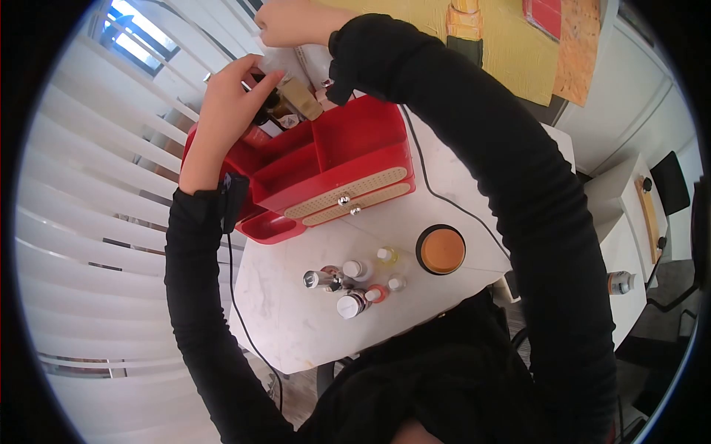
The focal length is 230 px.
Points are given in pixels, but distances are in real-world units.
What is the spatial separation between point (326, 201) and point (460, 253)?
0.207m

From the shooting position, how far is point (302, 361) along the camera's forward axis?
411 mm

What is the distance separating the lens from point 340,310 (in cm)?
33.4

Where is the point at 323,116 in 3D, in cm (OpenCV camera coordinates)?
(-5.7, -16.3, 28.6)

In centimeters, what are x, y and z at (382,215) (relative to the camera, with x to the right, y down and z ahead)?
(3.4, -3.2, 41.7)

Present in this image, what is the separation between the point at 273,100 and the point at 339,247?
0.940 feet

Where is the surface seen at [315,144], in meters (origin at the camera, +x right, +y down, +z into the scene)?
(-0.063, -0.115, 0.276)

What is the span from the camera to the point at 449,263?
0.280 metres

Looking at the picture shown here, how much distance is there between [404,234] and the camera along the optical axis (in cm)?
40.1

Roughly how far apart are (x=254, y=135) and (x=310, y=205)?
13.9cm

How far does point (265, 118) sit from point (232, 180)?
11.7 cm

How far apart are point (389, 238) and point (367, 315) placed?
5.77 inches

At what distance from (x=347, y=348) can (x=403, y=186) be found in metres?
0.314

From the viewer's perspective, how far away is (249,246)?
494 mm

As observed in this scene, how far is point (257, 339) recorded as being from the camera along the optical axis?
0.452 metres

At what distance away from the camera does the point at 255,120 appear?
267mm

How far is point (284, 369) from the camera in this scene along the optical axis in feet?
1.378

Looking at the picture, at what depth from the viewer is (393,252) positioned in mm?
369
